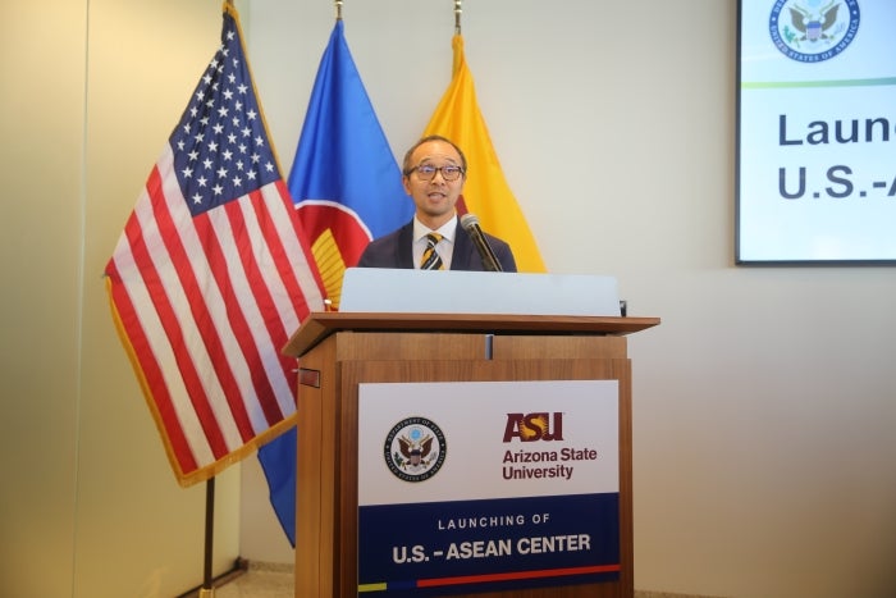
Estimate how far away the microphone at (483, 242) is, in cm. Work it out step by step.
Edge pixels: (465, 214), (494, 272)
True size parallel to the image plane: about 13.1 cm
Apparent size = sqrt((494 - 465)^2 + (272 - 214)^2) = 65 px
Focal length: about 740 px
Depth = focal length * true size / apparent size = 740 * 13.1 / 65 = 149.1 cm
